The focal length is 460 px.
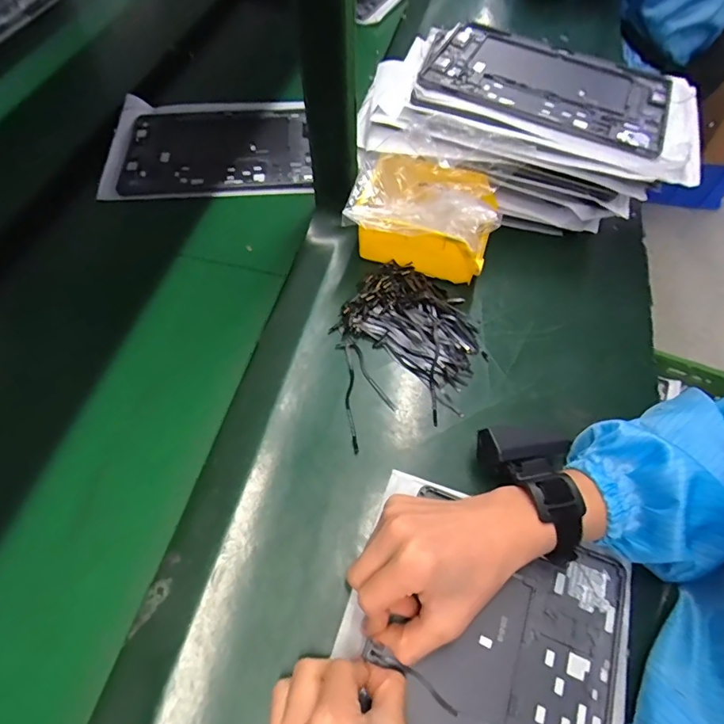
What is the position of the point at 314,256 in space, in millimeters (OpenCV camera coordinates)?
(-53, -119, 515)

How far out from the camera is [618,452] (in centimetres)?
34.3

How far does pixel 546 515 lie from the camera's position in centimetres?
32.4

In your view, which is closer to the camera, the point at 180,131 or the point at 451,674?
the point at 451,674

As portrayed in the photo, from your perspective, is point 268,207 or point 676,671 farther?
point 268,207

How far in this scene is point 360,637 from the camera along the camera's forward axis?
1.077ft

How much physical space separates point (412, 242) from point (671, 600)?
1.226 ft

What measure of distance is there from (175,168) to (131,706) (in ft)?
1.876

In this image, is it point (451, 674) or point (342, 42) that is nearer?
point (451, 674)

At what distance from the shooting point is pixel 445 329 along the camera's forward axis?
18.11 inches

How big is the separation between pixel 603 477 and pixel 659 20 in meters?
0.958

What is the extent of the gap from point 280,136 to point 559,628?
639 mm

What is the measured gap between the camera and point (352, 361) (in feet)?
1.463

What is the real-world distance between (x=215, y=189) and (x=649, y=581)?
0.608 metres

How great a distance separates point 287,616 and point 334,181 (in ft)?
1.368

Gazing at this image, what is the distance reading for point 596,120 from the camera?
467 mm

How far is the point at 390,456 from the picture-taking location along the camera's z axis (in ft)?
1.307

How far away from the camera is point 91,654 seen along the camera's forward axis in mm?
343

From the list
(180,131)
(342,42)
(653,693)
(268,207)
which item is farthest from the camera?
(180,131)

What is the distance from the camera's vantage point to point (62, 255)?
0.624 metres

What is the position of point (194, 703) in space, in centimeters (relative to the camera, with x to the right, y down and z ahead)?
(-11.2, 22.8, 30.6)

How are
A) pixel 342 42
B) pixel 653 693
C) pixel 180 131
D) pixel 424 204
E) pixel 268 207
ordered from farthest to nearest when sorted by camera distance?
1. pixel 180 131
2. pixel 268 207
3. pixel 424 204
4. pixel 342 42
5. pixel 653 693

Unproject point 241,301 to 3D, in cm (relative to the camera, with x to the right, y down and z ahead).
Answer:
(-12.4, -6.2, 47.0)
